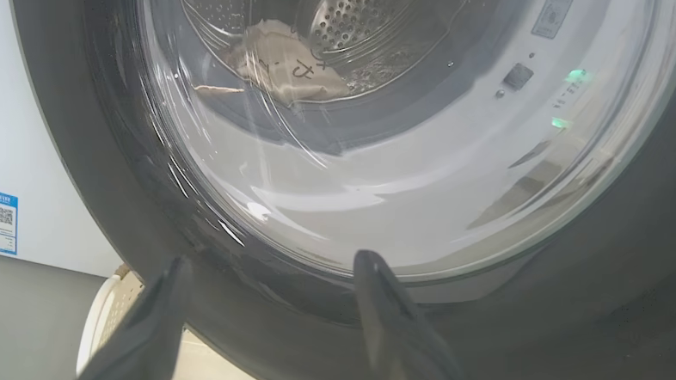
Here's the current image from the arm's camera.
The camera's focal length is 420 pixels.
**Question:** How much more distant from the viewpoint is the spot at pixel x=79, y=202 than the spot at pixel x=44, y=25?
**Answer:** That's about 152 mm.

**Question:** How far from the camera would you say the spot at pixel x=70, y=34 is?
**Answer:** The spot at pixel x=70, y=34 sits about 300 mm away.

**Question:** Of the spot at pixel x=133, y=211 and the spot at pixel x=70, y=326, which lies nearer to the camera?
**Answer:** The spot at pixel x=133, y=211 is nearer the lens.

**Question:** Length of the straight line joining the spot at pixel x=70, y=34 and the spot at pixel x=70, y=326?
**Answer:** It comes to 372 mm.

**Question:** how much further is the spot at pixel x=17, y=375 than the spot at pixel x=122, y=231 from the cam
**Answer:** 87 mm more distance.

**Question:** How far is the spot at pixel x=79, y=202 from the spot at pixel x=44, y=25?
**Answer:** They're about 219 mm apart.

